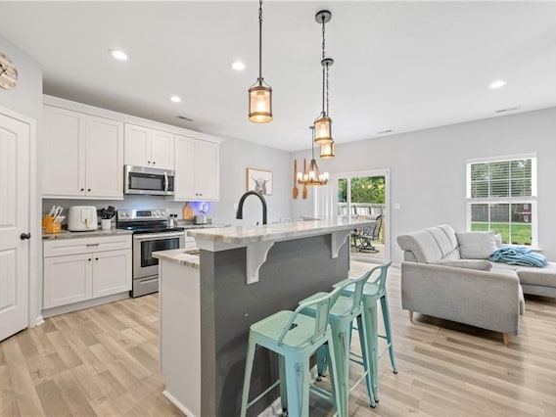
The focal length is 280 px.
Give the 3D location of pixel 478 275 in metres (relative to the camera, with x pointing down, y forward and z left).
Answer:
(0.63, 2.64, -1.89)

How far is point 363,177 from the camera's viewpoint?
20.5 ft

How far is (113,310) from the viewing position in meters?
3.22

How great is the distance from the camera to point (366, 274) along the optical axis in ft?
5.41

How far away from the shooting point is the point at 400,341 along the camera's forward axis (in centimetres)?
260

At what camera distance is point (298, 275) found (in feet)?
6.28

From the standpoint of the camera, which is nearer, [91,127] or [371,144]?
[91,127]

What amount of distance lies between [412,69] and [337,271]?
7.53ft

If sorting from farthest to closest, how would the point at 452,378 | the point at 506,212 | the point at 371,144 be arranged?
1. the point at 371,144
2. the point at 506,212
3. the point at 452,378

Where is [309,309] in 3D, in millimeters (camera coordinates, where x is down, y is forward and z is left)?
(612, 1666, -191)

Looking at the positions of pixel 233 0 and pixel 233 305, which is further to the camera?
pixel 233 0

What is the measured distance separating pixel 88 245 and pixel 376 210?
5.37 metres

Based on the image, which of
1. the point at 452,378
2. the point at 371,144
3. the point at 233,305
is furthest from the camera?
the point at 371,144

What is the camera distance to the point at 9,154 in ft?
8.17

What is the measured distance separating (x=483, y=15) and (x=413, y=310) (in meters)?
2.73

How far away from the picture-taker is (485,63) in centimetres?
285

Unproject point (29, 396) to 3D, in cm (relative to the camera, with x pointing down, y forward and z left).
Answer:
(122, 176, 161)

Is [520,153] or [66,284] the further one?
[520,153]

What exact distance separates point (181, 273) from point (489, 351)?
2661mm

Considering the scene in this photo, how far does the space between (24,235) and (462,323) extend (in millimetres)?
4508

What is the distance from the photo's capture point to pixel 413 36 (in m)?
2.38

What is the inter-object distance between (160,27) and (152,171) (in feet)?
7.46

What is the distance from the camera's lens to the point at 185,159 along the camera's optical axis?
15.1ft
